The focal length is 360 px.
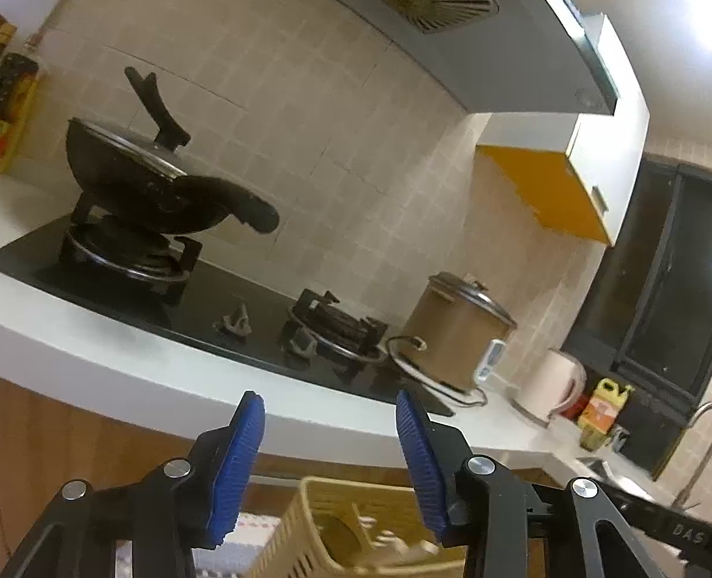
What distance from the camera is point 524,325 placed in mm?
1290

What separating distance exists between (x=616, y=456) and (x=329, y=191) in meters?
1.380

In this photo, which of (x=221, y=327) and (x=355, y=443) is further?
(x=221, y=327)

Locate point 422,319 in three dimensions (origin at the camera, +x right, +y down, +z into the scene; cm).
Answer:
(16.6, 7.4, 88.6)

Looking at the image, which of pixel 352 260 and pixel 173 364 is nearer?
pixel 173 364

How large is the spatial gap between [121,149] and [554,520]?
465mm

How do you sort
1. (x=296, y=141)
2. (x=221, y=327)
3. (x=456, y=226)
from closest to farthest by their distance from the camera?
1. (x=221, y=327)
2. (x=296, y=141)
3. (x=456, y=226)

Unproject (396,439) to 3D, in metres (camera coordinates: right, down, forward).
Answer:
(0.051, 0.181, 0.408)

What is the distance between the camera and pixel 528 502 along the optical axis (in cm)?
6.5

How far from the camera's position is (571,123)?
793 mm

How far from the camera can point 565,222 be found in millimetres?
1192

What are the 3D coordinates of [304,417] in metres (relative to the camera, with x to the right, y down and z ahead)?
(-0.050, 0.127, 0.338)

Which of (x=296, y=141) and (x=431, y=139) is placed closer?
(x=296, y=141)

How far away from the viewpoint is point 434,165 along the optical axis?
3.346ft

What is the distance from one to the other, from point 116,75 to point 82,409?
726 millimetres

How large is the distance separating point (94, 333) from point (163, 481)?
0.855 ft

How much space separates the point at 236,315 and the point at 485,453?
0.460 metres

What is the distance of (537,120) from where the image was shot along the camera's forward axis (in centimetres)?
90.0

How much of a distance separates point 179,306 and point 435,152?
0.866m

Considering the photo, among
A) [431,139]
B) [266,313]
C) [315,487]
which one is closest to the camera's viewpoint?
[315,487]

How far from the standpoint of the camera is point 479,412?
2.496 feet

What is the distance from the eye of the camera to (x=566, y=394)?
3.247ft

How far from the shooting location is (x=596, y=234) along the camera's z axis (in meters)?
1.097
